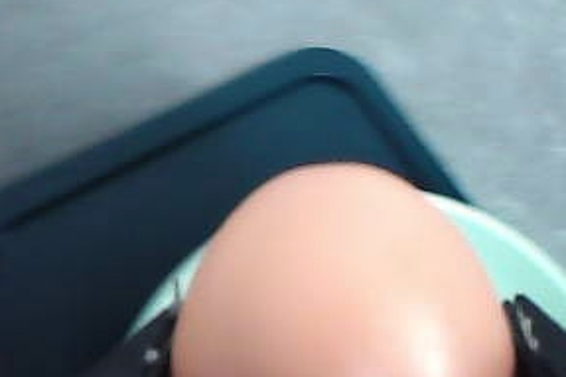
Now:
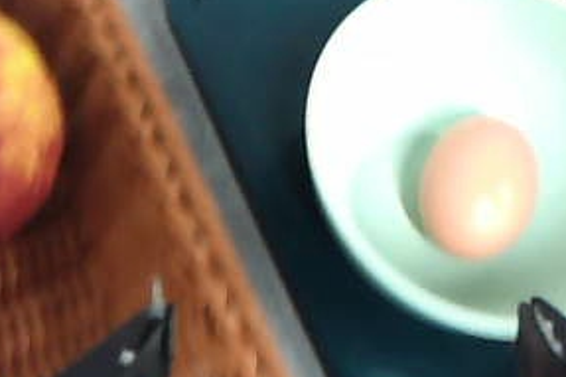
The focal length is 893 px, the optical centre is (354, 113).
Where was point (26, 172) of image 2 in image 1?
out of view
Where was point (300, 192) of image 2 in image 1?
out of view
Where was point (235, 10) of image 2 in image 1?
[44, 260]
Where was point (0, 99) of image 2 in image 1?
out of view
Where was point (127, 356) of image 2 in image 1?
on the gripper
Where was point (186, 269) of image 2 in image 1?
out of view
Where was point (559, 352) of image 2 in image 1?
on the gripper
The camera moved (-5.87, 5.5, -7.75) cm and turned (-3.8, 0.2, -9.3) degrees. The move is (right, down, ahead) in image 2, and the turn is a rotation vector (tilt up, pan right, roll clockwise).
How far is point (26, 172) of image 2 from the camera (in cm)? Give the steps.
Match in image 1: out of view, so can't triangulate
Depth ≈ 26.8 cm
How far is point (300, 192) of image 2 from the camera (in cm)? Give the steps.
Match in image 1: out of view, so can't triangulate
Depth ≈ 34.9 cm
